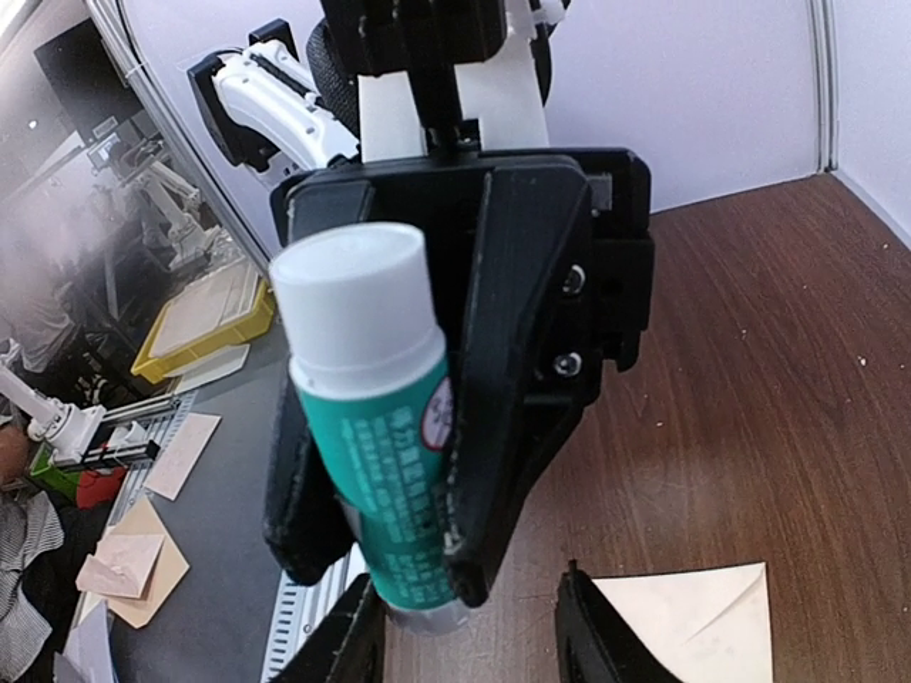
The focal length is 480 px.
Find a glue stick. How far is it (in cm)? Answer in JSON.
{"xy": [373, 429], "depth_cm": 5.4}
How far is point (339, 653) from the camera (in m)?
0.063
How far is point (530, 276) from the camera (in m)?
0.077
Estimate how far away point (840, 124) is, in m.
0.557
